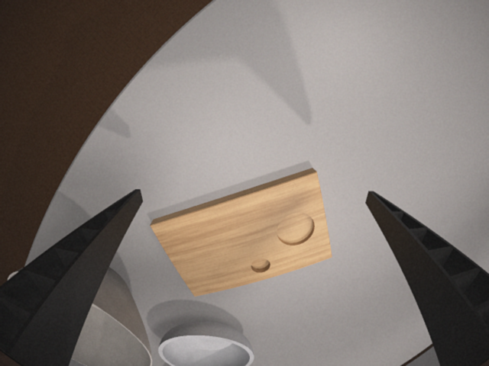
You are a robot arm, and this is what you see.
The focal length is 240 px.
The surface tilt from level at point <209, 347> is 2°.
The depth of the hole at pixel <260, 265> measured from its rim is 0.2 in.
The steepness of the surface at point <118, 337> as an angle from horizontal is 58°.
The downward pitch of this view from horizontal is 68°.
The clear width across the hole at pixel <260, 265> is 0.6 in.
